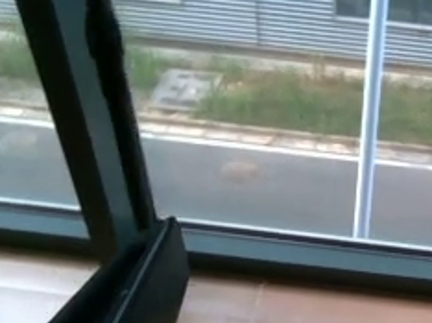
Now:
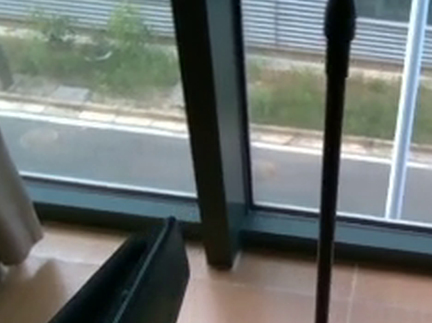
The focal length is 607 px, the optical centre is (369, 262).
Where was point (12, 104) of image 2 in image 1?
out of view
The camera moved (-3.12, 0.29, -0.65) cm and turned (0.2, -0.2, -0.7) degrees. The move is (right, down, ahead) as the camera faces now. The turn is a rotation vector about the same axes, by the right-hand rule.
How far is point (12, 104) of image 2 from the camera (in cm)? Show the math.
Match in image 1: out of view, so can't triangulate
Depth by eye ≈ 141.2 cm
